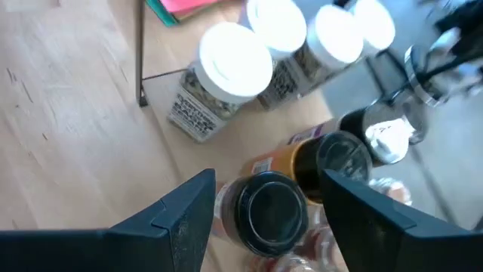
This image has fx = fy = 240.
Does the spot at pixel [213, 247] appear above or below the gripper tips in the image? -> below
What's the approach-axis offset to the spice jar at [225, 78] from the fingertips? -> approx. 3.8 centimetres
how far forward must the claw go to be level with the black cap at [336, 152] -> approx. 3.9 centimetres
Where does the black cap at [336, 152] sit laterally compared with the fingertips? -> right 4.4 centimetres
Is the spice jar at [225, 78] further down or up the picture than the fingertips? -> up
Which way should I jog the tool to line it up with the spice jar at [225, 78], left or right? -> left
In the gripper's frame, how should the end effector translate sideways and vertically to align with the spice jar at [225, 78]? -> left 2.2 centimetres / up 3.9 centimetres
